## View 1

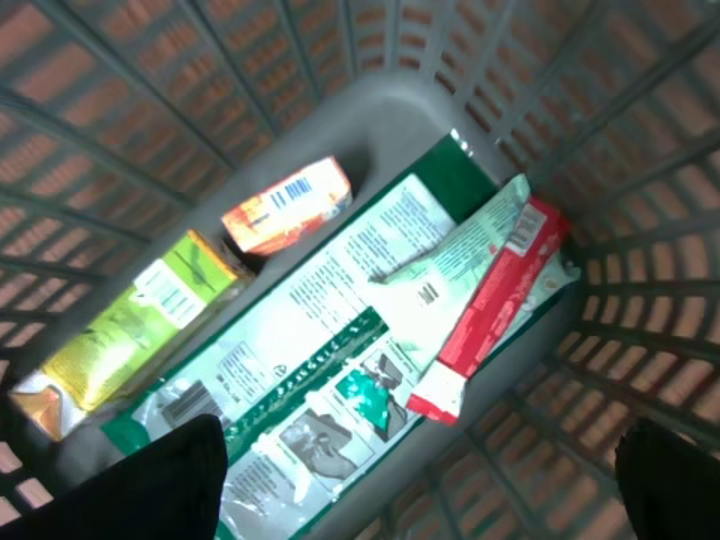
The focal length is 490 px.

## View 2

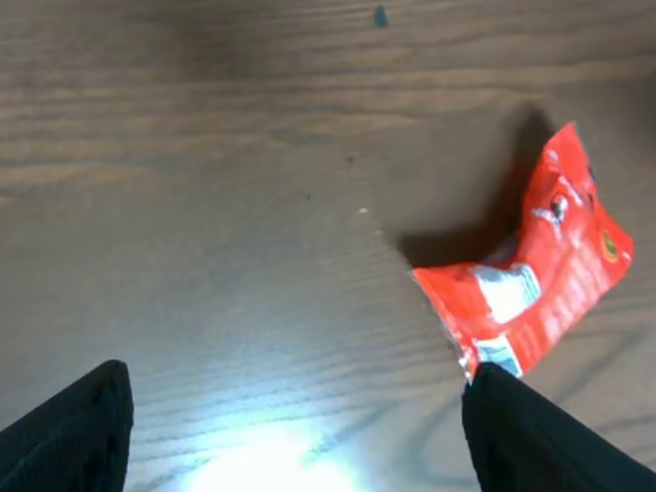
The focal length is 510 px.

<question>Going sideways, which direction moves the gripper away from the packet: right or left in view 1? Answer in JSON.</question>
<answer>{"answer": "right"}</answer>
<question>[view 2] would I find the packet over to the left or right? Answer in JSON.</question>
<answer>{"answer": "right"}</answer>
